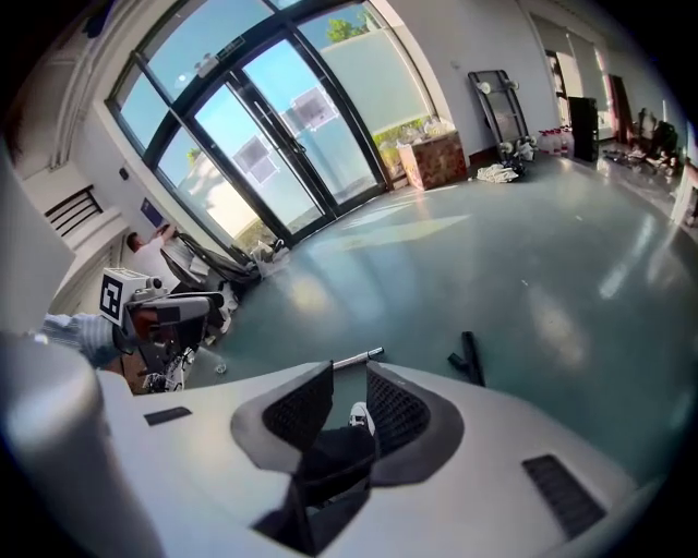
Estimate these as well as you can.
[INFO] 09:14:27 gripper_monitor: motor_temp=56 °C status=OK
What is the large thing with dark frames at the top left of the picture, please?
Glass double doors with windows
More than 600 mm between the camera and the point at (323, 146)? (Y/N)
Y
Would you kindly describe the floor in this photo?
A smooth, shiny grey-green floor
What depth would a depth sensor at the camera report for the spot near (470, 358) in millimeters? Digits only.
508
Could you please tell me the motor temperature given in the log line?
The motor temperature in the log line is 56 °C.
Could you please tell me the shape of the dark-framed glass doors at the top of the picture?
Tall rectangles
